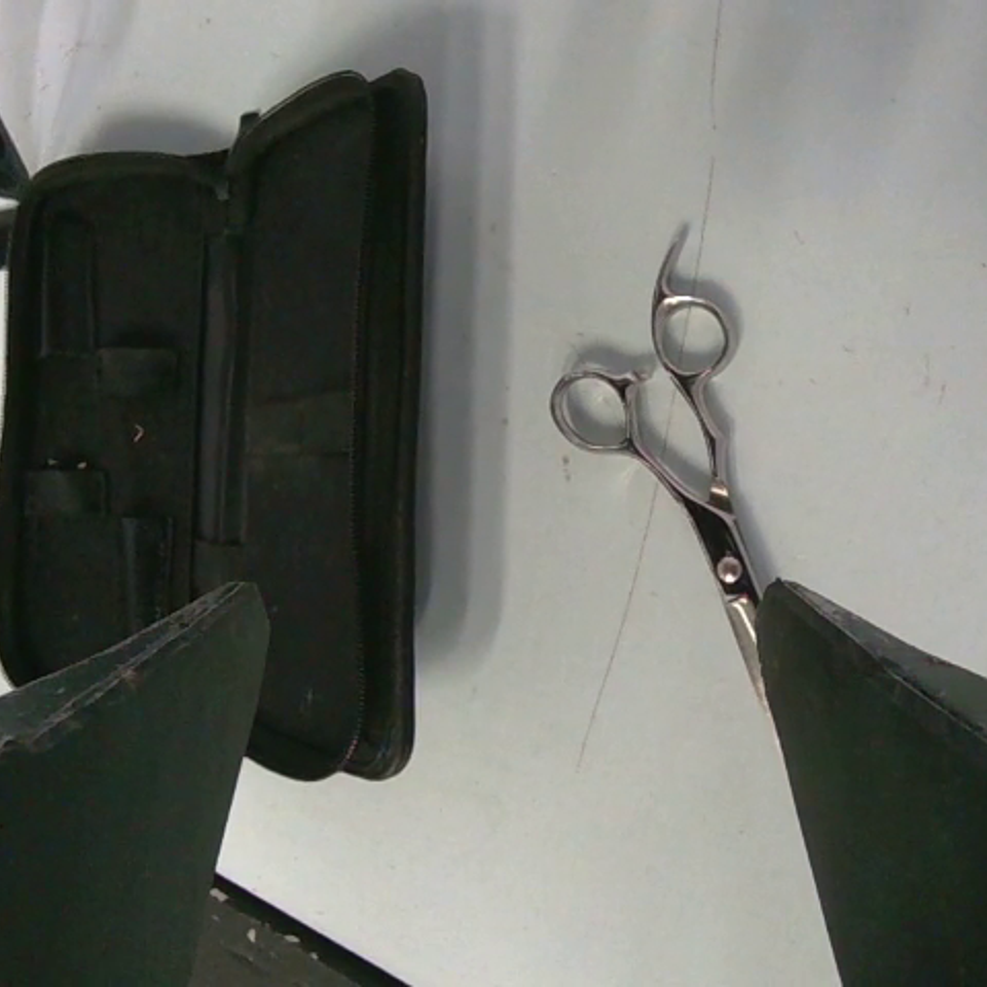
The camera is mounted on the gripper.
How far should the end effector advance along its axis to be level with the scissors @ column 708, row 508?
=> 7.7cm or so.
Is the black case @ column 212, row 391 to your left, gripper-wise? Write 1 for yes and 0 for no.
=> 1
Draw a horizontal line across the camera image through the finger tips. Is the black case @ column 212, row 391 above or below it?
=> The black case @ column 212, row 391 appears above the finger tips in the camera image.
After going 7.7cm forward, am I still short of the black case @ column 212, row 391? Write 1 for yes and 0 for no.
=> 1
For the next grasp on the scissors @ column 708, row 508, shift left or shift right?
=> For the scissors @ column 708, row 508, it's right.
